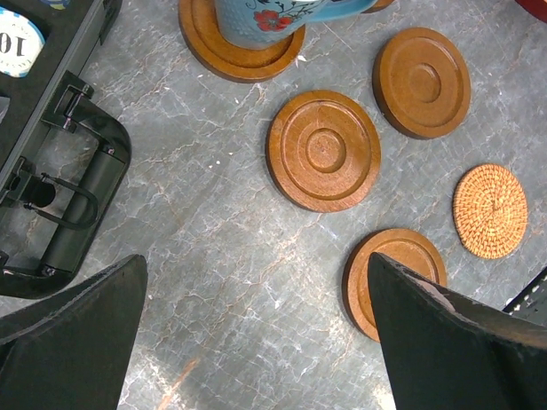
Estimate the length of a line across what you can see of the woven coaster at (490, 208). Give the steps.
Real size ≈ 9.9 cm
Opposite edges: (487, 164), (494, 258)
Size in pixels = √((494 - 487)² + (258 - 164)²) = 94 px
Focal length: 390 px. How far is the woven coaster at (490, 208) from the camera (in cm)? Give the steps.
Depth = focal length · real size / size in pixels = 390 · 9.9 / 94 = 41.1 cm
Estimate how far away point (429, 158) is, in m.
0.386
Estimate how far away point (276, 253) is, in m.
0.336
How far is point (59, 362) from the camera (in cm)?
8.3
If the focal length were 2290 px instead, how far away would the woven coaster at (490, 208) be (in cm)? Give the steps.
Depth = focal length · real size / size in pixels = 2290 · 9.9 / 94 = 241.2 cm
